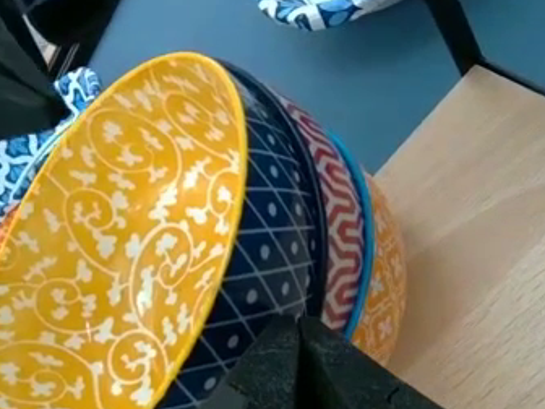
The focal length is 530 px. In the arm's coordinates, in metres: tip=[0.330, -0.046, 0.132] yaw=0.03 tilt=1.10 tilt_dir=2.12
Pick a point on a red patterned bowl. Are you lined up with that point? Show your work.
Red patterned bowl: at (336, 211)
Going straight down, the gripper lands at: (299, 337)
Gap right in the picture ~ 0.007 m
Gap up in the picture ~ 0.033 m
Picture right, in the arm's axes = (cos(yaw), sin(yaw)) = (cos(0.03), sin(0.03)) = (1.000, 0.030)
Picture up, in the arm's axes = (-sin(yaw), cos(yaw)) = (-0.030, 1.000)
Move = gap right * picture right + gap up * picture up = 0.007 * (1.000, 0.030) + 0.033 * (-0.030, 1.000) = (0.006, 0.033) m
Target = tip + move = (0.330, -0.046) + (0.006, 0.033) = (0.336, -0.013) m
Distance to move = sqrt(0.006**2 + 0.033**2) = 0.034 m
Lined up (within 0.02 m)? 0.034 >= 0.02, so no
